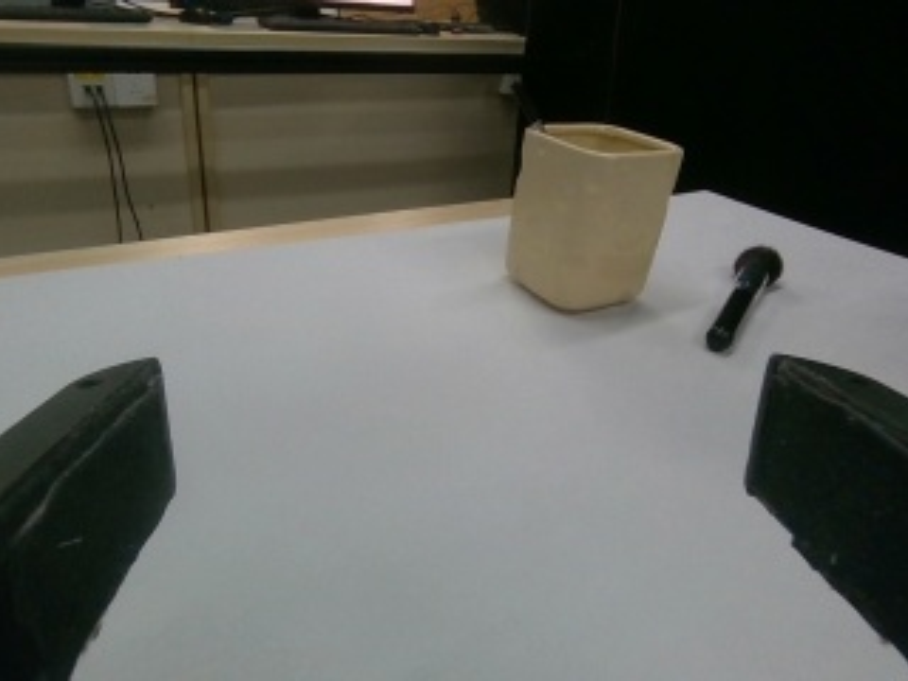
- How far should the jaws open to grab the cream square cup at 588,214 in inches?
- 3.8 inches
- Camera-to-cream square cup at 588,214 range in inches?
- 14.8 inches
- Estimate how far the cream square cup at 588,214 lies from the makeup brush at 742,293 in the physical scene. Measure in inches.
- 5.6 inches
